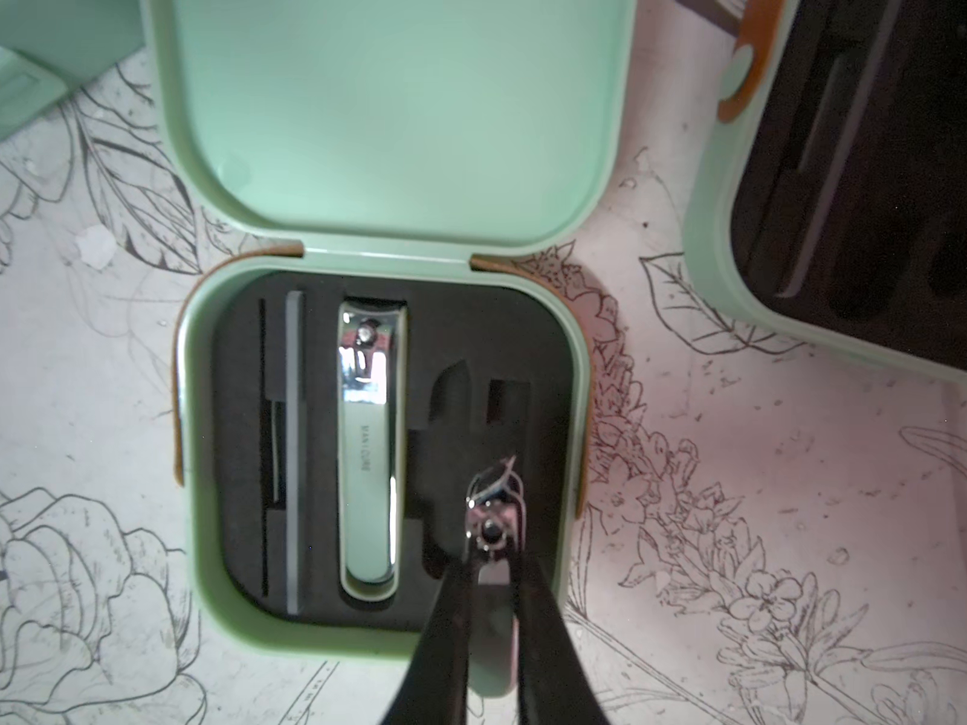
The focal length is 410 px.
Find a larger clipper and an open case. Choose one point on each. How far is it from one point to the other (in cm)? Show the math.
Larger clipper: at (369, 439), depth ≈ 11.5 cm
Open case: at (390, 125), depth ≈ 9.7 cm
Difference in the image plane ≈ 7.4 cm
Depth difference = 11.5 − 9.7 = 1.8 cm
Total distance = √(difference in the image plane² + depth difference²) = √(7.4² + 1.8²) = 7.6 cm
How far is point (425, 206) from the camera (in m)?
0.104
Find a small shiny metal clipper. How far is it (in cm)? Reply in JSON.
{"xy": [490, 502], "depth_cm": 9.0}
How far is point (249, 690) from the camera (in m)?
0.142
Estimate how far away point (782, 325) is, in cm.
10.4
